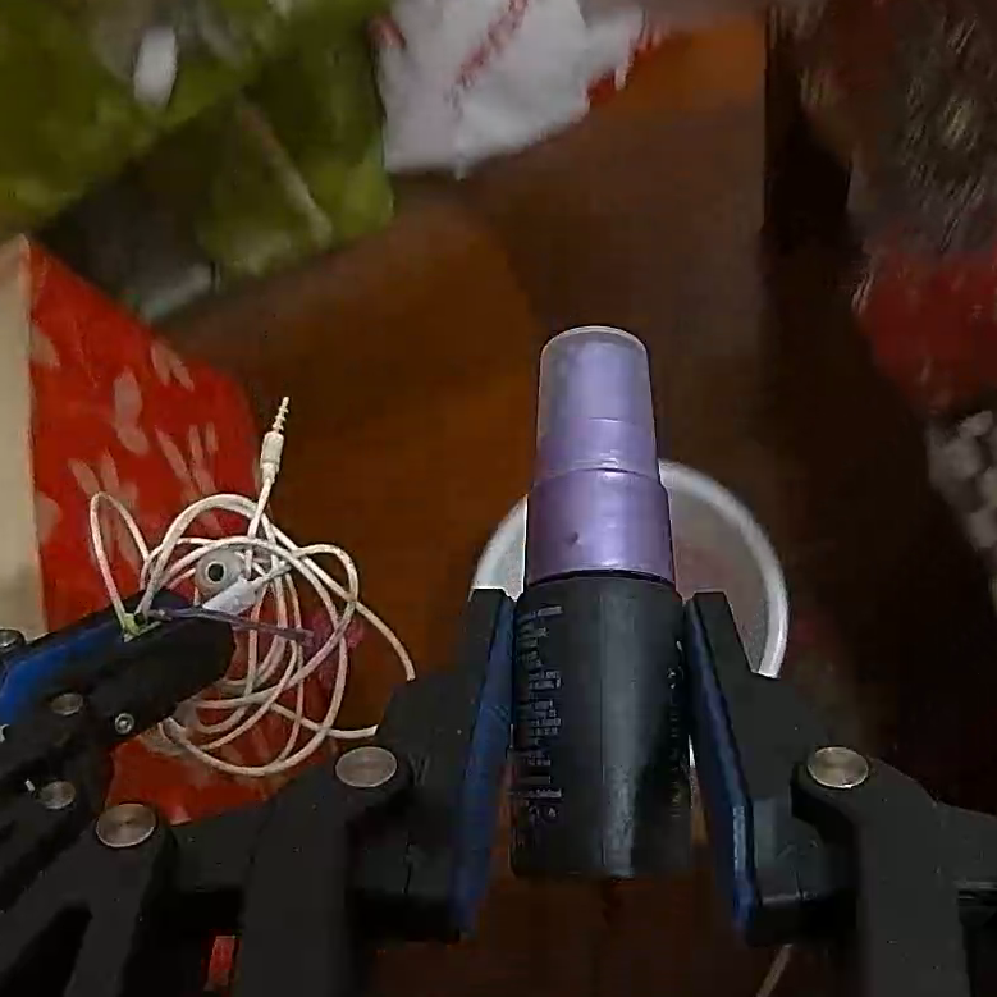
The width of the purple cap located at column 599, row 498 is 1.9cm.
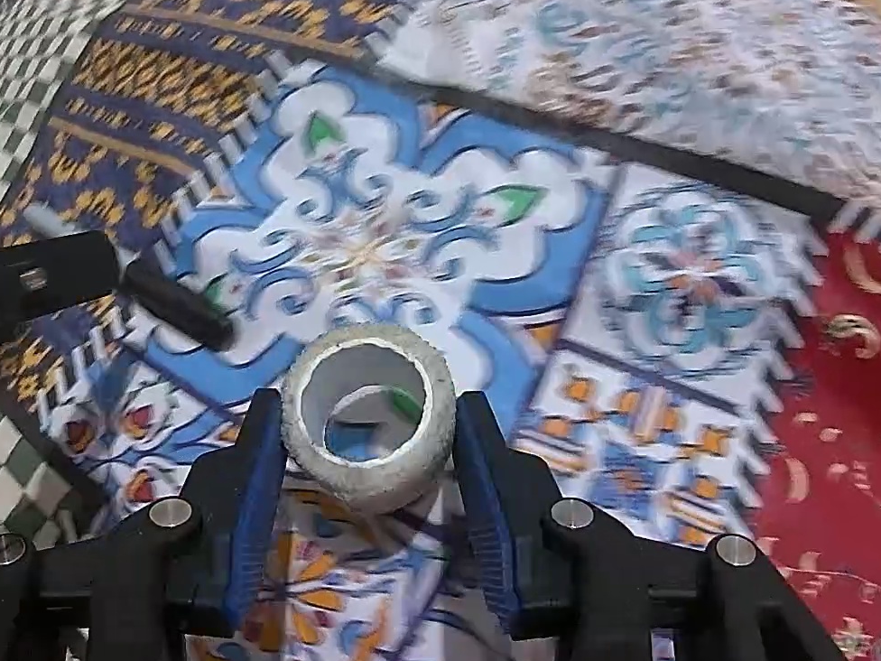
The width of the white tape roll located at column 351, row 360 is 3.8cm.
